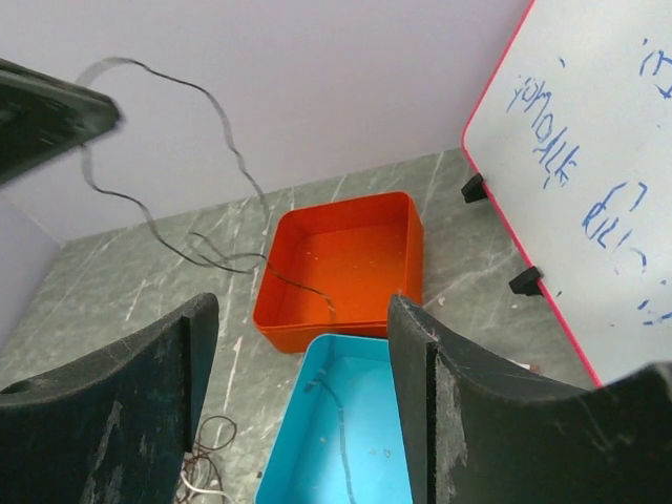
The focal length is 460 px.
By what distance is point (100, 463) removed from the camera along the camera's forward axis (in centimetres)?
6.9

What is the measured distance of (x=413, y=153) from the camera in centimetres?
68.0

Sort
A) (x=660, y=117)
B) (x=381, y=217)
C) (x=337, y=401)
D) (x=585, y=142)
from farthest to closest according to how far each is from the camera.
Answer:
1. (x=381, y=217)
2. (x=337, y=401)
3. (x=585, y=142)
4. (x=660, y=117)

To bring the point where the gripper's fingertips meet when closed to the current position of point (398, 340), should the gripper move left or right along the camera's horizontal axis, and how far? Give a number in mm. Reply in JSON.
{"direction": "right", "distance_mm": 29}

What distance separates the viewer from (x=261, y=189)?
76.6cm

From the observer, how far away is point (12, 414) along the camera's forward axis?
0.163 ft

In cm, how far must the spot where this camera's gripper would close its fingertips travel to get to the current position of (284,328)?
36.1

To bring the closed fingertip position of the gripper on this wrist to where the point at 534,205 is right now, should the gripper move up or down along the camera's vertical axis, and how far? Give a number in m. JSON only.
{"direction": "up", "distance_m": 0.066}

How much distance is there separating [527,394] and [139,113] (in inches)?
28.71

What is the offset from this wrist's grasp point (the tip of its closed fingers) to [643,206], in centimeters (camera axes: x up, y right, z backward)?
(5.3, 24.7, -20.6)

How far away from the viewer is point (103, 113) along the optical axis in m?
0.194

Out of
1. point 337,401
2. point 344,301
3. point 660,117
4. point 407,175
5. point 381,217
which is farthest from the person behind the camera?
point 407,175

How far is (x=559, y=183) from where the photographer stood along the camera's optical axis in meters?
0.441

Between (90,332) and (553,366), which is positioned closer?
(553,366)

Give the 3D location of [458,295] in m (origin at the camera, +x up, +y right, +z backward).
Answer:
(-0.049, 0.136, -0.514)

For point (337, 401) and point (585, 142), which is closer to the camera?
point (585, 142)

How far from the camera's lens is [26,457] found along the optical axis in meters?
0.052

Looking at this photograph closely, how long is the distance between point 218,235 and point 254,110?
0.213 meters

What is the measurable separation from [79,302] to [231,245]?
0.307 meters

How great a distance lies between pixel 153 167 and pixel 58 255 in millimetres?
337

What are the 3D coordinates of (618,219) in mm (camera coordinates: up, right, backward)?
(26, 228, -374)

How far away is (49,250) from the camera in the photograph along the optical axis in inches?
36.34

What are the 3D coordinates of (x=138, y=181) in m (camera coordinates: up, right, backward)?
(0.124, -0.347, -0.783)

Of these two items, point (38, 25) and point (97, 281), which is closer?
point (38, 25)

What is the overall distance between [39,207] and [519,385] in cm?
100.7

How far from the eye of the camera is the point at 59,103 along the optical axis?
0.607ft

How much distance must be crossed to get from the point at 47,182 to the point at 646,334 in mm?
913
